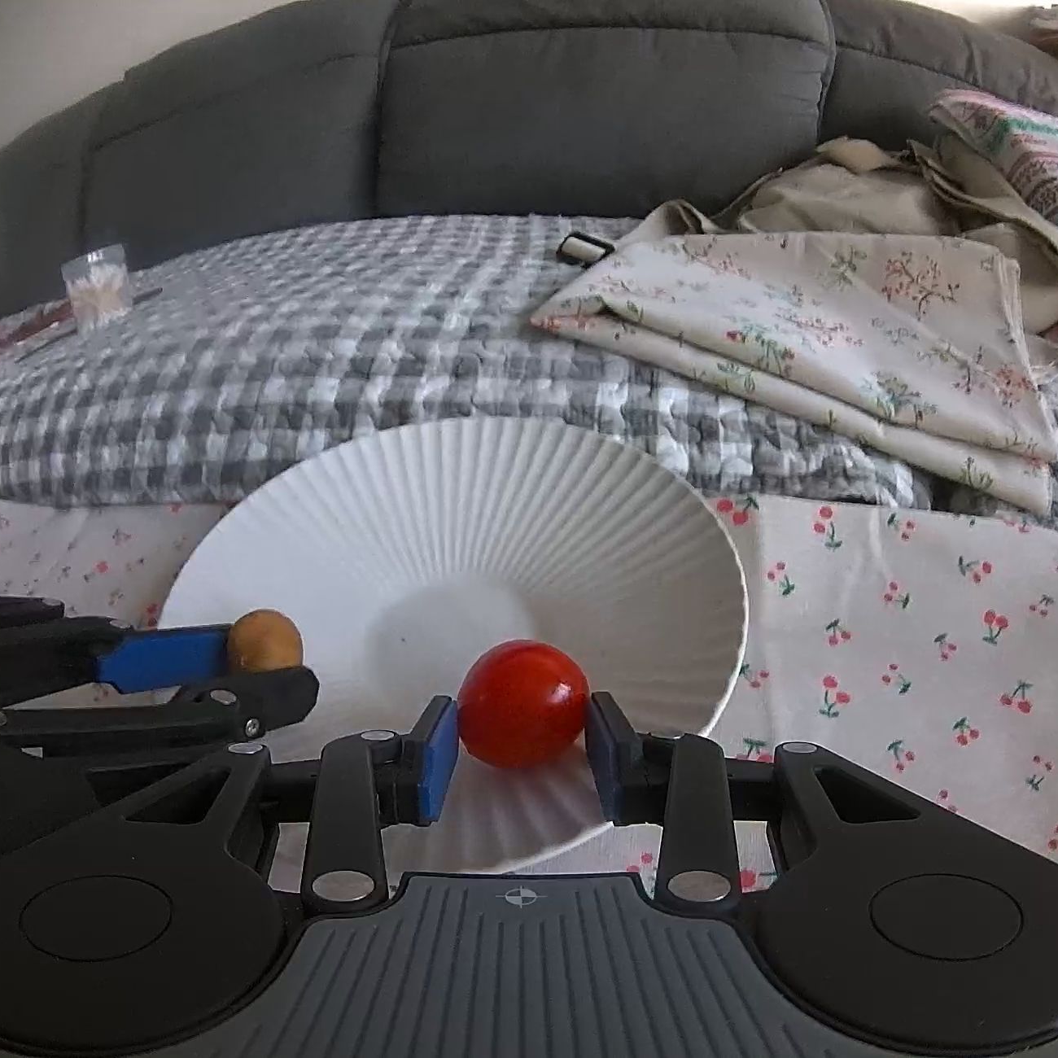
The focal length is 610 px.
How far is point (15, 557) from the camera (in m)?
0.309
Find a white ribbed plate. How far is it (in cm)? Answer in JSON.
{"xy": [410, 548], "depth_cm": 26.4}
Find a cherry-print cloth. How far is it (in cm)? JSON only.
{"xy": [985, 662], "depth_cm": 19.3}
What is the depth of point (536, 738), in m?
0.135
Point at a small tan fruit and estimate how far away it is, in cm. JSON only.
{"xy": [266, 640], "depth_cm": 18.0}
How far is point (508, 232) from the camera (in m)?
0.583
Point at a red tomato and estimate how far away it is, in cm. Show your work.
Pixel: (523, 696)
Endpoints: (523, 640), (523, 767)
Span in the image = 767 - 640 = 127 px
True span ~ 3.0 cm
Distance = focal length * true span / span in the image = 610 * 3.0 / 127 = 14.4 cm
